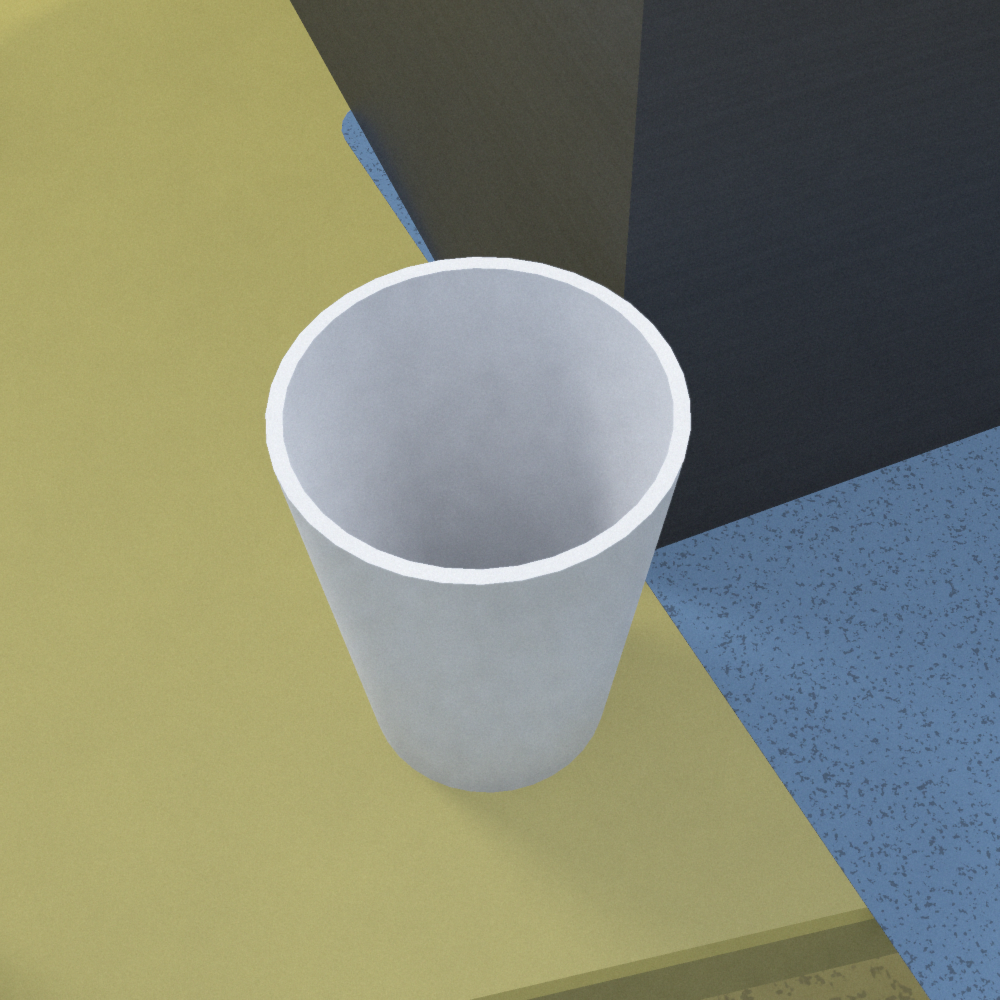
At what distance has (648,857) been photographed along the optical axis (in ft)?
1.121

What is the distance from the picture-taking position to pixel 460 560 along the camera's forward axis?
0.369 meters

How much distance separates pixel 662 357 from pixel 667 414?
11 millimetres

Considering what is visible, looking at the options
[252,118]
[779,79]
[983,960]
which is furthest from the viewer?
[252,118]

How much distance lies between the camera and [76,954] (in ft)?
1.085

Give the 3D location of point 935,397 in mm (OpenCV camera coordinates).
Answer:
(106, -25, 387)

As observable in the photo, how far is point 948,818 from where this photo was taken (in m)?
0.346

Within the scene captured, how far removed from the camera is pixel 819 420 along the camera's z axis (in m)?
0.374

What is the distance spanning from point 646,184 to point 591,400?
0.050 metres

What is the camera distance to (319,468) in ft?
1.022

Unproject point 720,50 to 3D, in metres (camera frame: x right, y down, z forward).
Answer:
(0.038, -0.076, 0.272)

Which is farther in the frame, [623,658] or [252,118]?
[252,118]

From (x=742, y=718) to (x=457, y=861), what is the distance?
0.237ft

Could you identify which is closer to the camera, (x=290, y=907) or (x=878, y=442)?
(x=290, y=907)

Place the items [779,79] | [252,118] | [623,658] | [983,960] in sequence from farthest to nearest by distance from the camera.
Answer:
1. [252,118]
2. [623,658]
3. [983,960]
4. [779,79]

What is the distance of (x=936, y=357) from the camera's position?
374mm

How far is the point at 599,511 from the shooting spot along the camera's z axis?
0.339 m

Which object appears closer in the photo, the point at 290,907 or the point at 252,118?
the point at 290,907

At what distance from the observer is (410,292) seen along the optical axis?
31.0cm

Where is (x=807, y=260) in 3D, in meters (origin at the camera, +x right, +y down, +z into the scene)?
(0.063, -0.049, 0.326)

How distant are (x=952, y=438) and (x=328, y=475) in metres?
0.174

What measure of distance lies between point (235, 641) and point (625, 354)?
0.416ft

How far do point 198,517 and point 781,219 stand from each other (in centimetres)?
16.6
